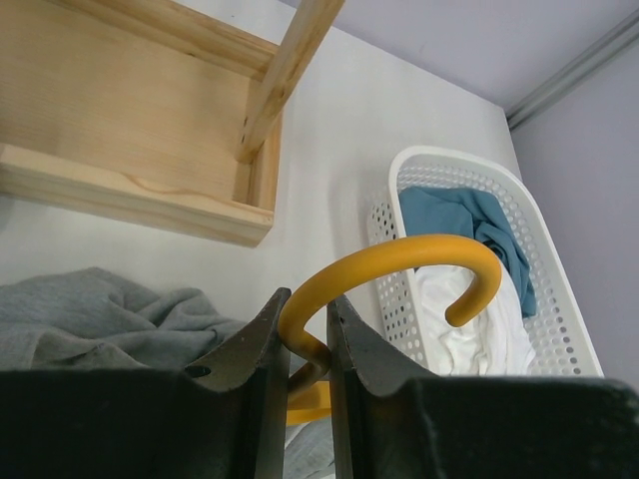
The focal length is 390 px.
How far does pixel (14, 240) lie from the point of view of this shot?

30.0 cm

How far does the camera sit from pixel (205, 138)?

41.0 cm

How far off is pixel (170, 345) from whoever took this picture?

28.0 cm

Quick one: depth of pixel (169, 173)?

37.6 cm

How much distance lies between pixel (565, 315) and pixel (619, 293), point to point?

16.4 cm

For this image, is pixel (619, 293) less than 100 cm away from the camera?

Yes

